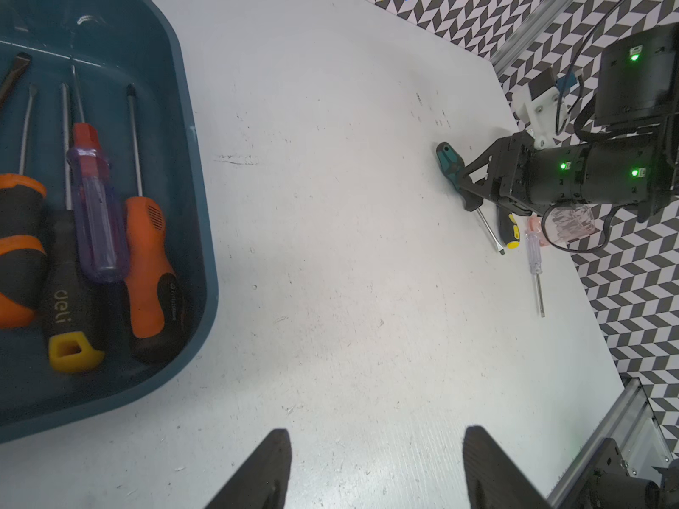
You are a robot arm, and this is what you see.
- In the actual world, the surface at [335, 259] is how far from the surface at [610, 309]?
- 63.6 cm.
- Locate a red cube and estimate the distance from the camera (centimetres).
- Not in this picture.
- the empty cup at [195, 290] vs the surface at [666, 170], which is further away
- Can't see any empty cup.
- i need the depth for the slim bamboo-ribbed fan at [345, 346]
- Not in frame.
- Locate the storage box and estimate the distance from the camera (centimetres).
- [200, 228], 17.5 cm
